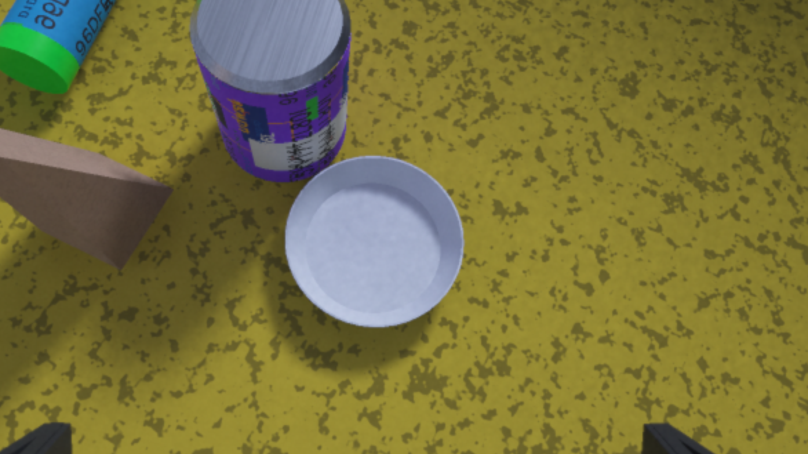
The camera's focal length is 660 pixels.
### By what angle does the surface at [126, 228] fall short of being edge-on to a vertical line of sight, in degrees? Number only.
0

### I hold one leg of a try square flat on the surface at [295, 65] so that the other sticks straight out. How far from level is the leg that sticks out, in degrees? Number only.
90

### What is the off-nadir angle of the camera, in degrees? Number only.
20

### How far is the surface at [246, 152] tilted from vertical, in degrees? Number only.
0

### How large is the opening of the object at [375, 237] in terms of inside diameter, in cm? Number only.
10

